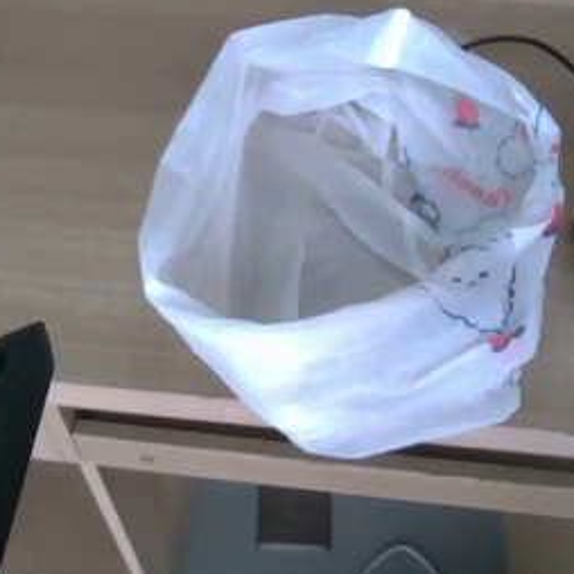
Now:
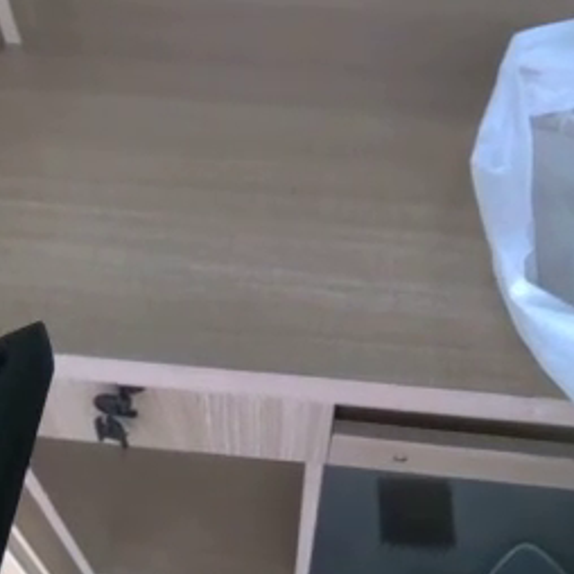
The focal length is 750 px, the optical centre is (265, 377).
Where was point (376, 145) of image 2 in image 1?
[133, 146]
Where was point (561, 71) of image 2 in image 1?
[297, 70]
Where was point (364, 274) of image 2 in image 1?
[84, 274]
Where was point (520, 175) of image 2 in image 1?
[211, 175]
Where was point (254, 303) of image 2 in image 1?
out of view
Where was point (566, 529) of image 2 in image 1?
[442, 531]
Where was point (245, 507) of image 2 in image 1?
hidden
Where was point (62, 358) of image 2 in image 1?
out of view
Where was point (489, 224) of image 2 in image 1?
[148, 225]
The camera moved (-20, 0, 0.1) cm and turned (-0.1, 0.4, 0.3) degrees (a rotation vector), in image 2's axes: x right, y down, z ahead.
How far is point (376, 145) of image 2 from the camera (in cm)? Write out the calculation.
Match in image 1: (133, 146)
Lens distortion: small
Without the rotation = (133, 146) rotated by (0.1, -0.4, -0.3) degrees = (126, 145)
Disparity in x = 126 - 376 = -250 px
Pixels from centre = 126 - 265 = -139 px
Depth = (focal length · move right - pixels from centre · move ahead) / disparity = (750 · (-20) - (-139) · 0.1) / (-250) = (-15000 - (-13.9)) / (-250) = -14986.1 / (-250) = 59.9 cm
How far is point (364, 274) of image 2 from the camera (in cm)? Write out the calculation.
Match in image 1: (84, 274)
Lens distortion: small
Without the rotation = (84, 274) rotated by (0.1, -0.4, -0.3) degrees = (78, 273)
Disparity in x = 78 - 364 = -286 px
Pixels from centre = 78 - 265 = -187 px
Depth = (focal length · move right - pixels from centre · move ahead) / disparity = (750 · (-20) - (-187) · 0.1) / (-286) = (-15000 - (-18.7)) / (-286) = -14981.3 / (-286) = 52.4 cm
